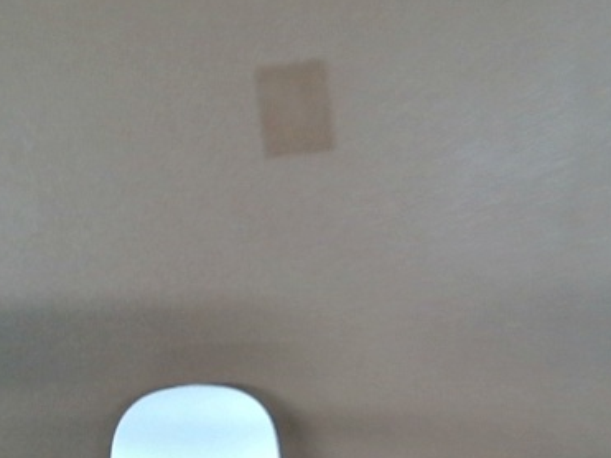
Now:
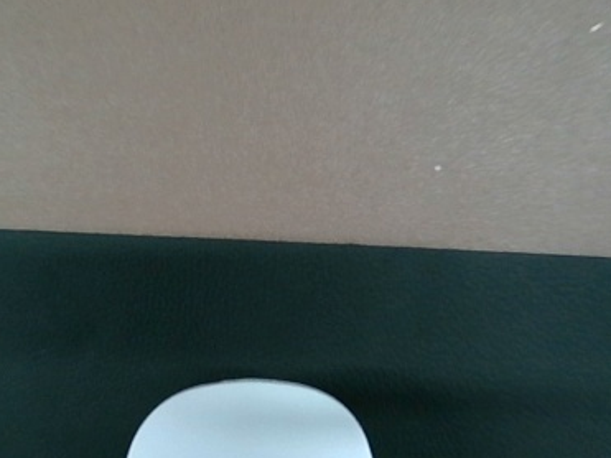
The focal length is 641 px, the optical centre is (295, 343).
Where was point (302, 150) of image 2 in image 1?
out of view
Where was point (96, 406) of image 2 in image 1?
out of view
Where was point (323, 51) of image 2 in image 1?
out of view
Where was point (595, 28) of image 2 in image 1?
out of view
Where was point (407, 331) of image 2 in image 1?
out of view
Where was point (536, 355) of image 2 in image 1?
out of view
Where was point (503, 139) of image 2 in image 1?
out of view
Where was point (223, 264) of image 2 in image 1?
out of view
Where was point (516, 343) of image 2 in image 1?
out of view
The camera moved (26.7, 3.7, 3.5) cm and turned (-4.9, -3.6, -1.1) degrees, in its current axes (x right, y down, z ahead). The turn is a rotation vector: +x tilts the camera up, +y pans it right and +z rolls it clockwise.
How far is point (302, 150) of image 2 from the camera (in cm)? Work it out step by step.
Match in image 1: out of view, so can't triangulate
Estimated depth ≈ 16.6 cm
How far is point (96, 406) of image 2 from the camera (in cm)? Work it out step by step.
Match in image 1: out of view, so can't triangulate
Estimated depth ≈ 18.5 cm
